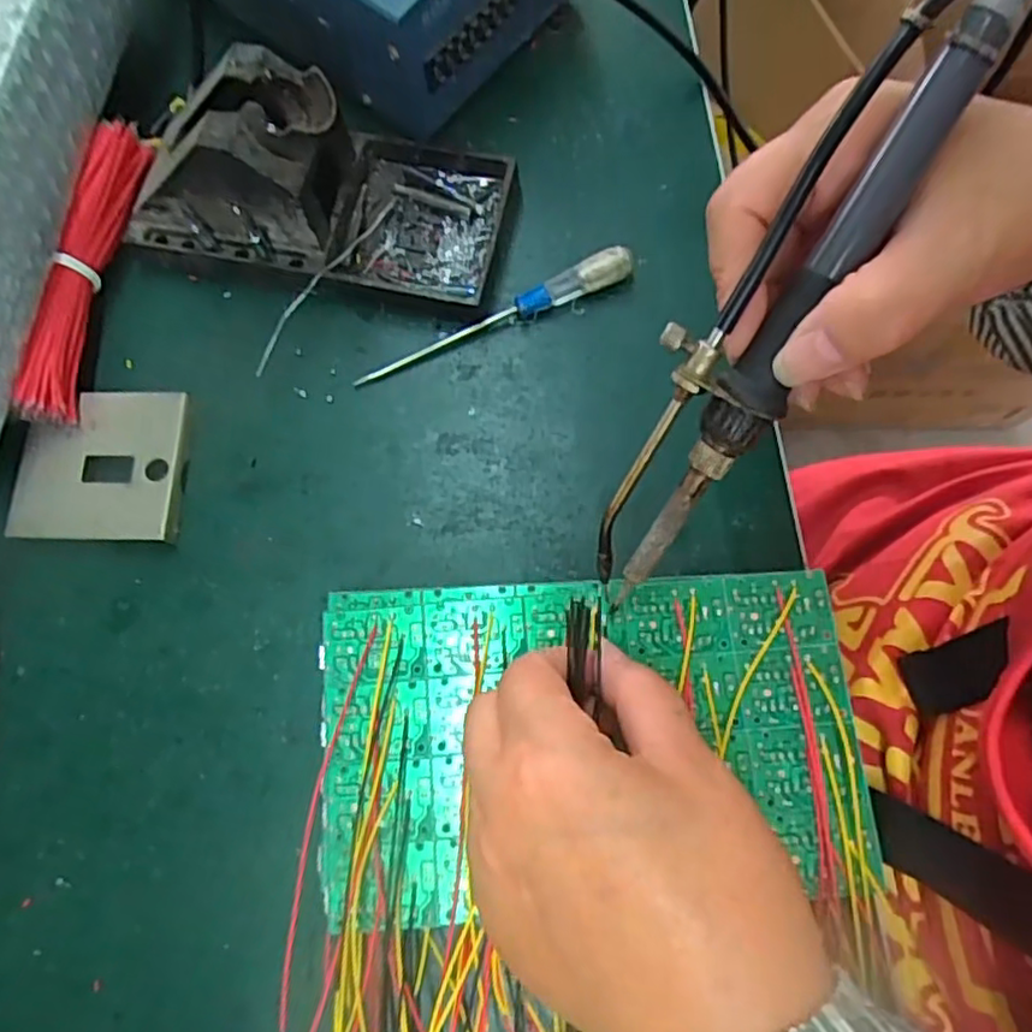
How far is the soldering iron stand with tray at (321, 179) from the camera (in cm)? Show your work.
Edges: (161, 135), (500, 223)
True span across the line of sight ≈ 14.4 cm
Span in the image = √((500 - 161)² + (223 - 135)²) = 350 px
Focal length ≈ 750 px
Depth = focal length · true span / span in the image = 750 · 14.4 / 350 = 30.9 cm
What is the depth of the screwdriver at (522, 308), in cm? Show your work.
Edges: (359, 387), (632, 251)
True span across the line of sight ≈ 12.9 cm
Span in the image = √((632 - 359)² + (387 - 251)²) = 305 px
Depth = focal length · true span / span in the image = 750 · 12.9 / 305 = 31.7 cm
